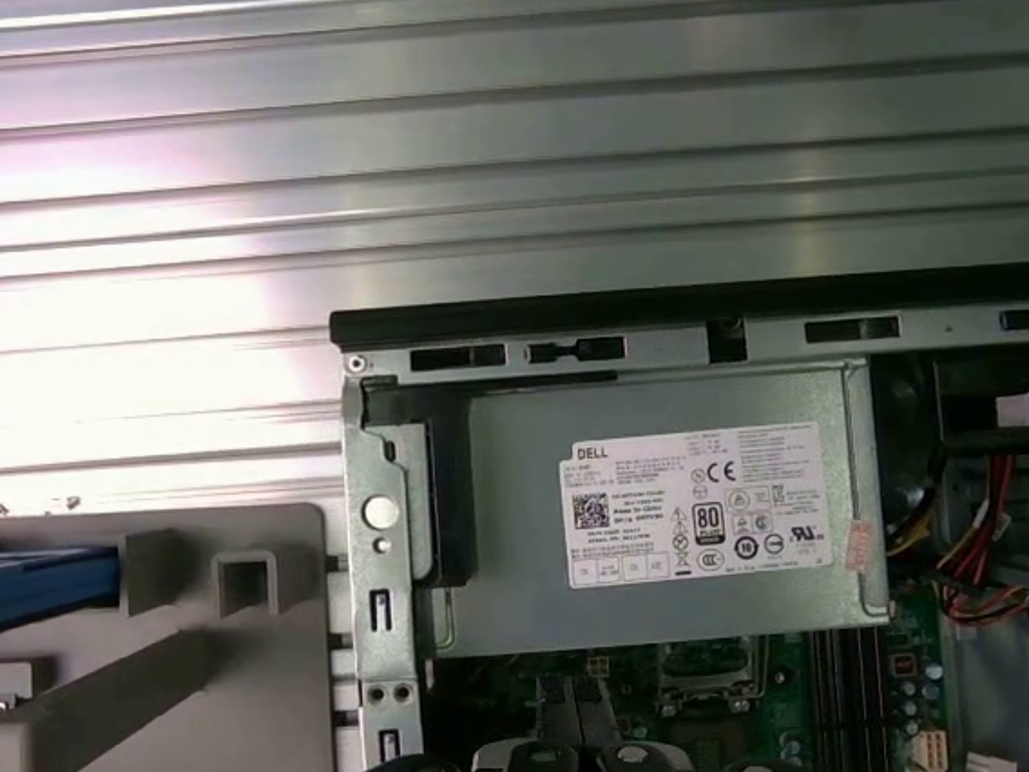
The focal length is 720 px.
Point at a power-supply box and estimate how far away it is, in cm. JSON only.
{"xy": [669, 519], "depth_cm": 20.9}
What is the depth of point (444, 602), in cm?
20.9
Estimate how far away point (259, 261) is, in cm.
37.5
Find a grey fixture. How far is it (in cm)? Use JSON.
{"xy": [160, 662], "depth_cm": 32.2}
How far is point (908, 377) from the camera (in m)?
0.353
